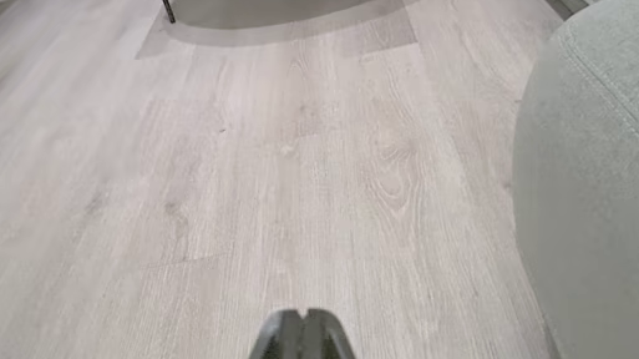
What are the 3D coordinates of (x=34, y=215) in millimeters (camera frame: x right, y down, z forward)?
(-543, 68, 1148)

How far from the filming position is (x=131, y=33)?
192.5 centimetres

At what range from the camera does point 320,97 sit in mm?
1266

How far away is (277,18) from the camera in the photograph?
5.601ft

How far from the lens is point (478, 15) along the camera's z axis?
1.40 meters

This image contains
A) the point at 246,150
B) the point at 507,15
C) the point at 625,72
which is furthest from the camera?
the point at 507,15

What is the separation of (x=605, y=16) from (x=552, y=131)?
0.10 m

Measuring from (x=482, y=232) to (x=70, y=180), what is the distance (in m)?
0.83

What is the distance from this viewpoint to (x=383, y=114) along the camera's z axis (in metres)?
1.15

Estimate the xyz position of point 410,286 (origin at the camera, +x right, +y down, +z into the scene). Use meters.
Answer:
(0.115, 0.137, 0.778)

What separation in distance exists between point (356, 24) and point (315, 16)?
0.523ft

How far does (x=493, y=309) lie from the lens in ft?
2.35

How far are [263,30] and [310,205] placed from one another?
0.83 meters

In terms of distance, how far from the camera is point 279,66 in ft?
4.74

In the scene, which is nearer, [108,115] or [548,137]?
[548,137]

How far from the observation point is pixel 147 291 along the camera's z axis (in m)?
0.89

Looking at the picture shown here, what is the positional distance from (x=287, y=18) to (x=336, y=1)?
14.4 centimetres

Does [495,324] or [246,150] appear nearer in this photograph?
[495,324]

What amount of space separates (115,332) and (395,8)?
3.527 ft

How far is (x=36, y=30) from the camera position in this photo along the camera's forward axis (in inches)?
86.84

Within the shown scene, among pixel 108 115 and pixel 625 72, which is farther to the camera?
pixel 108 115

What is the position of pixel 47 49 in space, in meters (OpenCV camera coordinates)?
(-0.882, -0.420, 1.999)

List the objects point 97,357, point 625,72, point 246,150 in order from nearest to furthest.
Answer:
point 625,72
point 97,357
point 246,150
